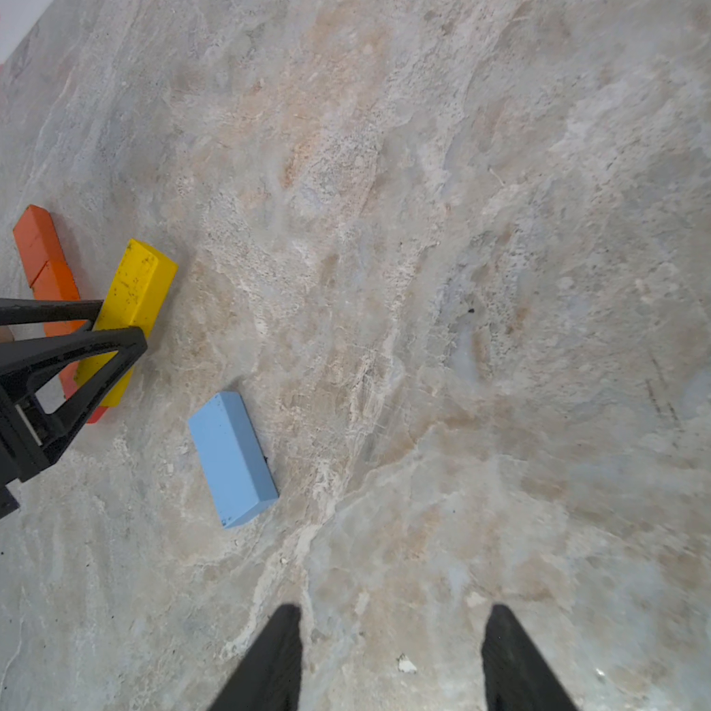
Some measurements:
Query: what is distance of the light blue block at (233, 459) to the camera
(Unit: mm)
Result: 235 mm.
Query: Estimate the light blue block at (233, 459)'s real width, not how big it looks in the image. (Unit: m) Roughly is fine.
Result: 0.03 m.
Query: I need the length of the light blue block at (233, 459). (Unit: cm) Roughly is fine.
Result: 6 cm.
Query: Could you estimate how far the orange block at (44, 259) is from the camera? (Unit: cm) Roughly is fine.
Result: 34 cm.
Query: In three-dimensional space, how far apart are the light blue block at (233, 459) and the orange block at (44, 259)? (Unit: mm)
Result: 243 mm.
